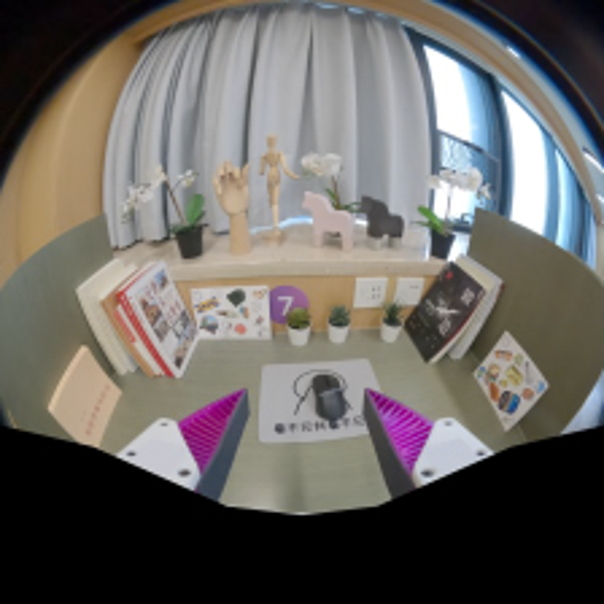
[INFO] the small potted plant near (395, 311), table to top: 10.0 centimeters.
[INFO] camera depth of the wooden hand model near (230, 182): 50.4 centimeters.
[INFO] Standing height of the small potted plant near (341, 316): 9.6 centimeters.
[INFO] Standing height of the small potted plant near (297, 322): 9.1 centimeters.
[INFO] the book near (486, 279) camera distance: 43.8 centimeters.
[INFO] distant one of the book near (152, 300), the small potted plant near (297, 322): The small potted plant.
